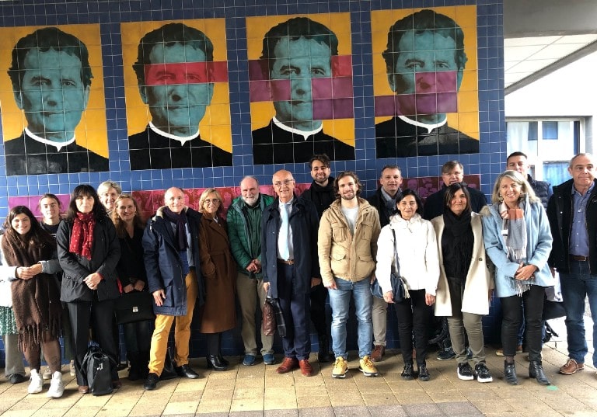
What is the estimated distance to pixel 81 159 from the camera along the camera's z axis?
437 cm

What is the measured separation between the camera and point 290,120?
4375mm

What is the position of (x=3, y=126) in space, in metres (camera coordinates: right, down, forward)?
(-2.88, -0.80, 4.36)

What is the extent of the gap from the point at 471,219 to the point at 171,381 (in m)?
2.81

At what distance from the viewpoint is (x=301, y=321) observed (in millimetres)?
3799

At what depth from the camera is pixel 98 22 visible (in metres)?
4.30

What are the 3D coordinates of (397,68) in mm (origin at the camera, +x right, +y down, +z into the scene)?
(964, -1361, 4348)

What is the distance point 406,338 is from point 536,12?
4.39 m

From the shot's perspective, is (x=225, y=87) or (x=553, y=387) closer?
(x=553, y=387)

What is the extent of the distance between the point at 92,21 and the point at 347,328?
12.7ft

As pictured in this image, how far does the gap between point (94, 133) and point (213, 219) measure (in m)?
1.53

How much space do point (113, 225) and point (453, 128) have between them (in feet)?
10.7

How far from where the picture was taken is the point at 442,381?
140 inches

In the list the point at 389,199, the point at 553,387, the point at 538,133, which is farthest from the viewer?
the point at 538,133

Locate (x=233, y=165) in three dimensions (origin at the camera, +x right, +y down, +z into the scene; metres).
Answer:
(-0.64, -0.42, 4.38)

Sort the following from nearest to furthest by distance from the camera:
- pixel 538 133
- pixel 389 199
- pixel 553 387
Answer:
pixel 553 387 < pixel 389 199 < pixel 538 133

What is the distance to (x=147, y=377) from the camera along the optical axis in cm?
375

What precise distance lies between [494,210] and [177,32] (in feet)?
10.8

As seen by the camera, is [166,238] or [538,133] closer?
[166,238]

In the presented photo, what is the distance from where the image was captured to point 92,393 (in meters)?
3.53

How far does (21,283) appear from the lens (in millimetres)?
3586

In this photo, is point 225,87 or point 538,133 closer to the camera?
point 225,87

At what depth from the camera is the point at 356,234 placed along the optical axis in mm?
3619
